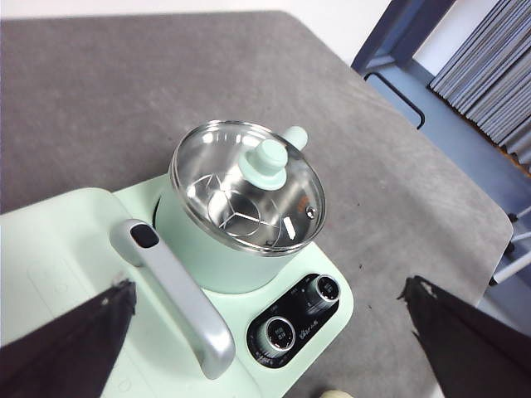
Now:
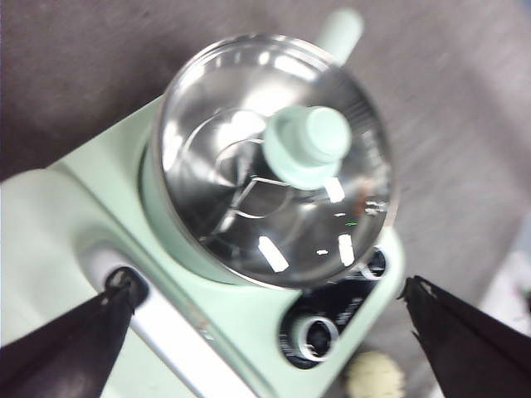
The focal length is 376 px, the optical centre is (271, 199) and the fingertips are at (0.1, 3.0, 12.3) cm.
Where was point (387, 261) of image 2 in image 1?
[338, 287]
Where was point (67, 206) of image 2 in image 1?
[110, 208]
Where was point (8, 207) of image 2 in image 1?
[73, 202]
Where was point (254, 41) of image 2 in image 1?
[233, 124]
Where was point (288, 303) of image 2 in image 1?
[256, 313]
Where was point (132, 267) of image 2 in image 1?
[149, 226]
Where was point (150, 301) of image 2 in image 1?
[158, 245]
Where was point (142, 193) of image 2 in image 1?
[155, 222]
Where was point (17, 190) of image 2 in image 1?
[80, 194]
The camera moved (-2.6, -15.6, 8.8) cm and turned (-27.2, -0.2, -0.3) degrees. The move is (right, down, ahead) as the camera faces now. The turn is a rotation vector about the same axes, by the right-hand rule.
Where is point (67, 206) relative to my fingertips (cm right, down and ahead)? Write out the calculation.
In image 1: (110, 208)
Lens distortion: small
Corrected for the turn = (110, 208) rotated by (27.2, 0.2, 0.3) degrees = (94, 16)
Shift in y = 16 − 206 = -190 px
Pixels from centre = 16 − 199 = -183 px
Depth = (focal length × move down − pixels from centre × move ahead) / shift = (376 × (-15.6) − (-183) × 8.8) / (-190) = (-5865.6 − (-1610.4)) / (-190) = -4255.2 / (-190) = 22.4 cm
Right of the camera = (x − centre x) × depth / focal length = (67 − 271) × 22.4 / 376 = -12.2 cm
Down from the camera = (y − centre y) × depth / focal length = (206 − 199) × 22.4 / 376 = 0.4 cm
From the fingertips = (right, down, depth) − fingertips = (-12.2, 0.4, 22.4) − (0.1, 3.0, 12.3) = (-12.3, -2.6, 10.1) cm
Would closing now pinch that exact spot? no
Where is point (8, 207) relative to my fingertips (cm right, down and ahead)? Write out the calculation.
In image 1: (73, 202)
Lens distortion: small
Corrected for the turn = (73, 202) rotated by (27.2, 0.2, 0.3) degrees = (51, 8)
Shift in y = 8 − 207 = -199 px
Pixels from centre = 8 − 199 = -191 px
Depth = (focal length × move down − pixels from centre × move ahead) / shift = (376 × (-15.6) − (-191) × 8.8) / (-199) = (-5865.6 − (-1680.8)) / (-199) = -4184.8 / (-199) = 21.0 cm
Right of the camera = (x − centre x) × depth / focal length = (8 − 271) × 21.0 / 376 = -14.7 cm
Down from the camera = (y − centre y) × depth / focal length = (207 − 199) × 21.0 / 376 = 0.4 cm
From the fingertips = (right, down, depth) − fingertips = (-14.7, 0.4, 21.0) − (0.1, 3.0, 12.3) = (-14.8, -2.6, 8.7) cm
Would closing now pinch that exact spot? no
